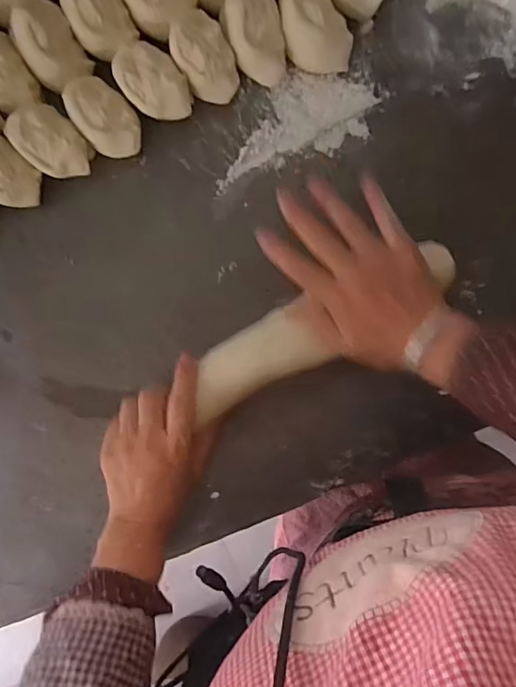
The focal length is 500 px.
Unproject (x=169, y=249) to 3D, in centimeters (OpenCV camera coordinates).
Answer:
(-8.7, -9.3, 50.2)

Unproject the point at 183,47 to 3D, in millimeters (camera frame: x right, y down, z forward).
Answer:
(-62, -247, 437)

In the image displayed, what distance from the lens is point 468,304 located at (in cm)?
49.7

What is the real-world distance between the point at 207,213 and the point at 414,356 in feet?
0.79

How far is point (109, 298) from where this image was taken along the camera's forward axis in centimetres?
51.2

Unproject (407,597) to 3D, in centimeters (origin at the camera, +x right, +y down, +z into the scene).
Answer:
(7.1, 12.0, 22.7)

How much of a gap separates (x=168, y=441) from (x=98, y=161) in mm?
276

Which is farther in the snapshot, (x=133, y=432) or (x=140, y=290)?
(x=140, y=290)

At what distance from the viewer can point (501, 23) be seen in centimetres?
47.0

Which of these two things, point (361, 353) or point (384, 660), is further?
point (361, 353)

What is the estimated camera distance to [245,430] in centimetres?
50.8

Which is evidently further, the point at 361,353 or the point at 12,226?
the point at 12,226

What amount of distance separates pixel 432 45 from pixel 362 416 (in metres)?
0.35

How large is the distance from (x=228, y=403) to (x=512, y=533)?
26.8 centimetres

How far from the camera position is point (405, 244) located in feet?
1.38

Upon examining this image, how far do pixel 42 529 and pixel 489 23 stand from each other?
67.3cm

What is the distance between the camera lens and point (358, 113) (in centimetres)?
48.2

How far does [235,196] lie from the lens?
495 millimetres

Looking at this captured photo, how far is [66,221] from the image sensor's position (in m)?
0.51

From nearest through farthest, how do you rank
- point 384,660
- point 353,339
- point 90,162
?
point 384,660
point 353,339
point 90,162

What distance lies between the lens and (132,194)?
499mm

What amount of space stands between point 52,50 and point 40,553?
0.50 metres

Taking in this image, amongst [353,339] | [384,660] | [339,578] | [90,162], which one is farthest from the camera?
[90,162]
